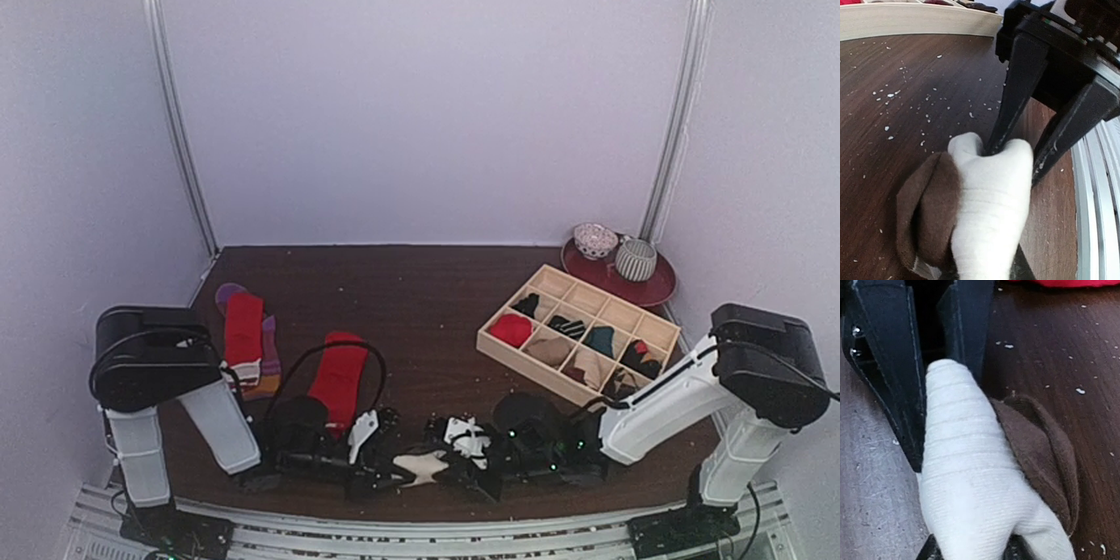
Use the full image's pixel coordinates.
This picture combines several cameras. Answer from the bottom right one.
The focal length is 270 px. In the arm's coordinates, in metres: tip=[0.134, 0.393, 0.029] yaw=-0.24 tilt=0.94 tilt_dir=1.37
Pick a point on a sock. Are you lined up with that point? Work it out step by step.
Sock: pixel (966, 489)
Going straight down, the gripper lands at: (973, 545)
Offset right in the image ~ -0.001 m
Offset up in the image ~ 0.016 m
Image right, in the arm's axes = (cos(yaw), sin(yaw)) = (cos(-0.24), sin(-0.24)) = (0.971, -0.238)
Image up, in the arm's axes = (-sin(yaw), cos(yaw)) = (0.238, 0.971)
Move = offset right * image right + offset up * image up = -0.001 * (0.971, -0.238) + 0.016 * (0.238, 0.971) = (0.003, 0.016) m
New position = tip + move = (0.134, 0.393) + (0.003, 0.016) = (0.137, 0.409) m
Distance to move = sqrt(0.003**2 + 0.016**2) = 0.016 m
Lined up (within 0.02 m)? 0.016 < 0.02, so yes
